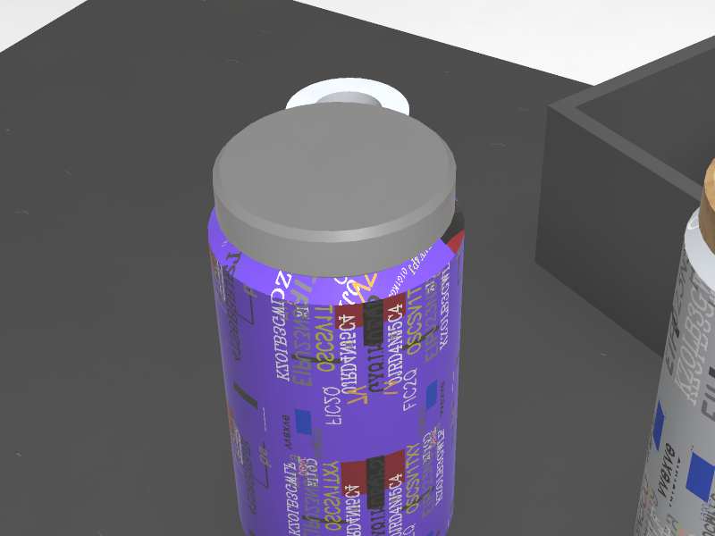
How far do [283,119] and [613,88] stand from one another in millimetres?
181

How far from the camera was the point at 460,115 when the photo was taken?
2.064 ft

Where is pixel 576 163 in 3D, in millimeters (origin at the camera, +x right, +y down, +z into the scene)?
(82, -39, 492)

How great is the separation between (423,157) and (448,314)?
44mm

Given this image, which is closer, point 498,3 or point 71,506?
point 71,506

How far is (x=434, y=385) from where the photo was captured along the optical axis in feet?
1.21

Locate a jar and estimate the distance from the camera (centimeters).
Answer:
(340, 321), 33.9 centimeters

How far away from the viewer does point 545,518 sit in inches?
17.09

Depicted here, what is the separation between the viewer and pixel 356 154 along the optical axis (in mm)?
353

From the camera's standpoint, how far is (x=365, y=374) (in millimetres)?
352

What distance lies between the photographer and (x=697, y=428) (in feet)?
1.17

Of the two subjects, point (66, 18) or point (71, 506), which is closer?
point (71, 506)

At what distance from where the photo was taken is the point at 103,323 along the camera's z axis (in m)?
0.52

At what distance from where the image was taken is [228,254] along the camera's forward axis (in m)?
0.35

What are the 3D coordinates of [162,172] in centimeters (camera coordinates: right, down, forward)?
(-8.8, -4.3, 59.6)

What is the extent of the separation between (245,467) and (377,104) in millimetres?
254

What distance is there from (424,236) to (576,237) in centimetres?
18.5

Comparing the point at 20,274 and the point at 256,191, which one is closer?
the point at 256,191
